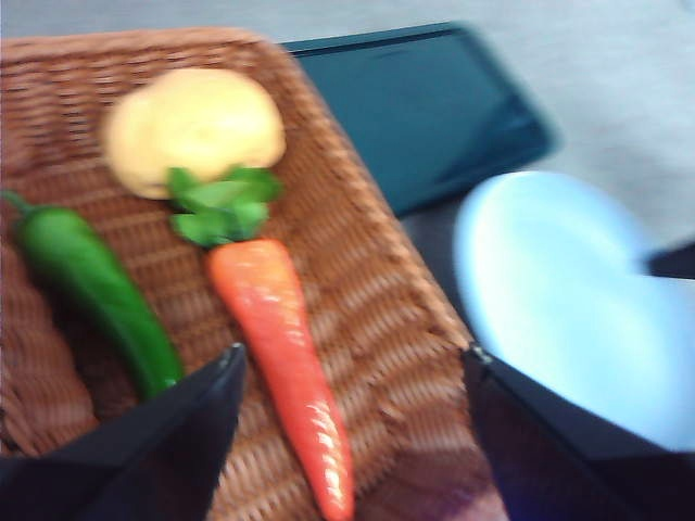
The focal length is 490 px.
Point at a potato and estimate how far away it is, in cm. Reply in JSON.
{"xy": [197, 124], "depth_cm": 24.1}
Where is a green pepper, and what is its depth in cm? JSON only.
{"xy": [99, 287], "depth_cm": 22.0}
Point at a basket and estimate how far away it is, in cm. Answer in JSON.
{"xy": [369, 294], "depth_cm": 27.3}
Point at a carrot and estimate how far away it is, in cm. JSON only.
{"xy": [280, 352], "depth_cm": 23.6}
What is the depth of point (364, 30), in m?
0.43
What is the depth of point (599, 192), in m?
0.45
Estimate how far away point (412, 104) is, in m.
0.41
